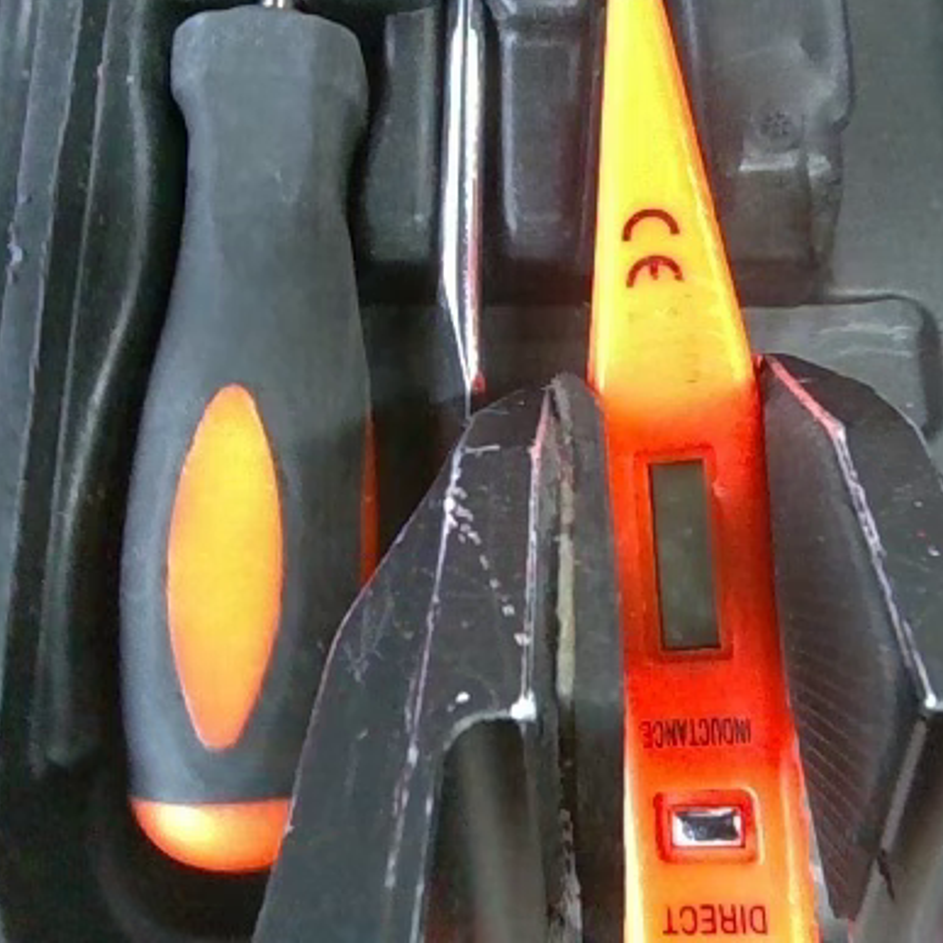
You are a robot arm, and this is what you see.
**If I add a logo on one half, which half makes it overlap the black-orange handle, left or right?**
Left

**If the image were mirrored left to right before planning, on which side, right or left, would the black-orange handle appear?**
Right

